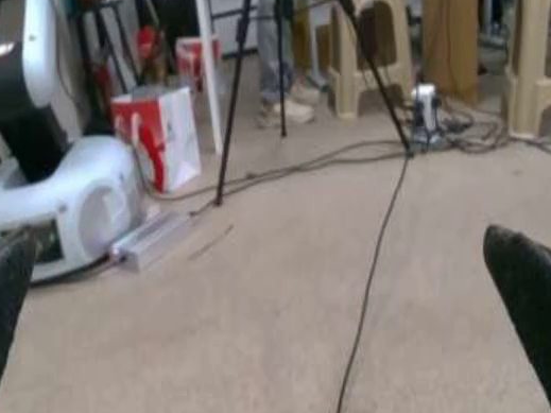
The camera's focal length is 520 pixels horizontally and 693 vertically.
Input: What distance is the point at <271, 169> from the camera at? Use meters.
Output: approx. 1.944 meters
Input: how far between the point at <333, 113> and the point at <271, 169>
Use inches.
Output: approx. 22.3 inches
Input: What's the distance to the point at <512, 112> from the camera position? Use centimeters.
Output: approx. 194.3 centimeters
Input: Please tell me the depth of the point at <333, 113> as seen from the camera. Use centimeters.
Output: approx. 239.0 centimeters
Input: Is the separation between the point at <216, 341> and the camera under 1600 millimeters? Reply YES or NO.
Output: YES
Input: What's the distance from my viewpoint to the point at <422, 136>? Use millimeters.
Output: approx. 1973 millimeters
